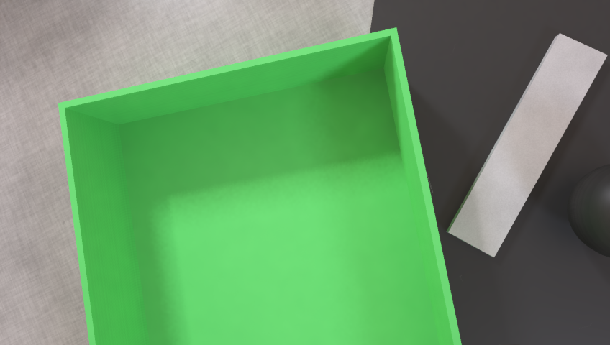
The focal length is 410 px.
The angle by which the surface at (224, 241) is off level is 0°.
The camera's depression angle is 82°.
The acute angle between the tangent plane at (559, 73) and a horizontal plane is 0°.
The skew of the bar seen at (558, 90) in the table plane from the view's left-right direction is 61°.
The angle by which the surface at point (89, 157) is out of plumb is 0°.
